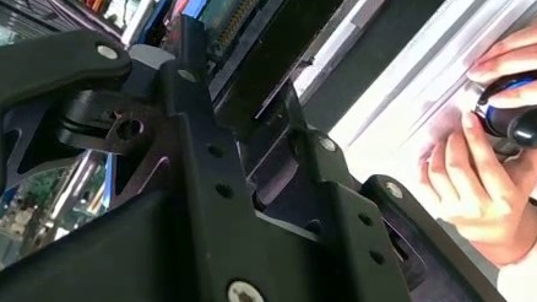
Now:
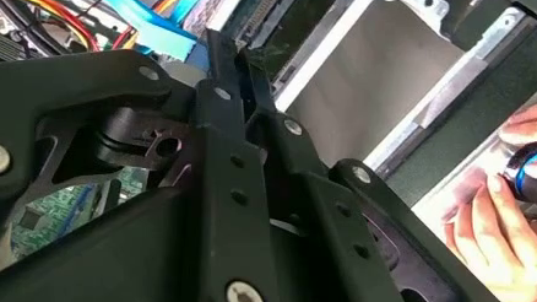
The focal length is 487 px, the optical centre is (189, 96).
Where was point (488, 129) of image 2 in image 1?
[415, 26]
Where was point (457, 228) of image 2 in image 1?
[431, 165]
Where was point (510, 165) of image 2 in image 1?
[481, 101]
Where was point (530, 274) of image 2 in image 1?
[497, 206]
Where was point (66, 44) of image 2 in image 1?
out of view
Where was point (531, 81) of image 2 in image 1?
out of view
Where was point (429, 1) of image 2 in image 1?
out of view
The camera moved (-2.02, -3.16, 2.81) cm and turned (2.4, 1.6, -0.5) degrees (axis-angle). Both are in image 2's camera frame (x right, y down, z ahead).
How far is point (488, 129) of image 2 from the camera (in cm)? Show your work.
Match in image 1: (415, 26)
Lens distortion: small
With the camera's turn undone = (415, 26) rotated by (-2.4, -1.6, 0.5) degrees = (398, 49)
Parallax in x = 398 - 488 = -90 px
Pixels from centre = 398 - 189 = 209 px
Depth = (focal length · move right - pixels from centre · move ahead) / parallax = (487 · (-2.02) - 209 · 2.81) / (-90) = (-983.74 - 587.29) / (-90) = -1571.03 / (-90) = 17.5 cm
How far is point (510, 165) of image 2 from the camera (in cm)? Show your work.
Match in image 1: (481, 101)
Lens distortion: small
With the camera's turn undone = (481, 101) rotated by (-2.4, -1.6, 0.5) degrees = (463, 124)
Parallax in x = 463 - 510 = -47 px
Pixels from centre = 463 - 189 = 274 px
Depth = (focal length · move right - pixels from centre · move ahead) / parallax = (487 · (-2.02) - 274 · 2.81) / (-47) = (-983.74 - 769.94) / (-47) = -1753.68 / (-47) = 37.3 cm
